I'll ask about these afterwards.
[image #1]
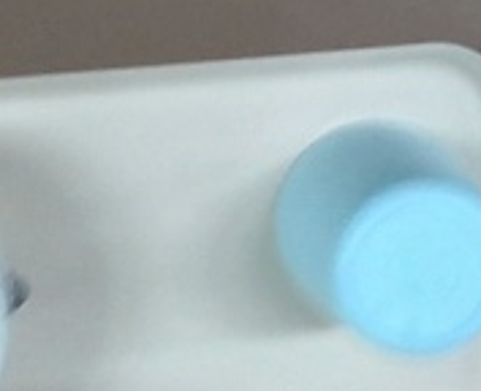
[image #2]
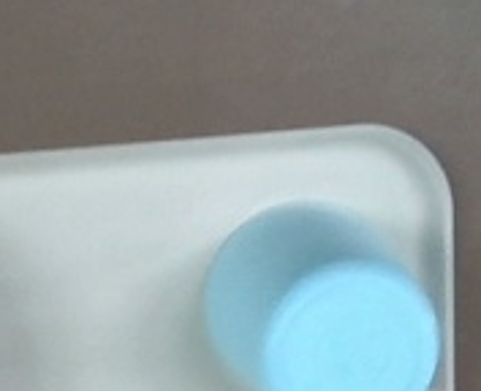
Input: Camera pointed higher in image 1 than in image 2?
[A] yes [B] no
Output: B
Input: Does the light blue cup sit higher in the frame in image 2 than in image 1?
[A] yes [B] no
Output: B
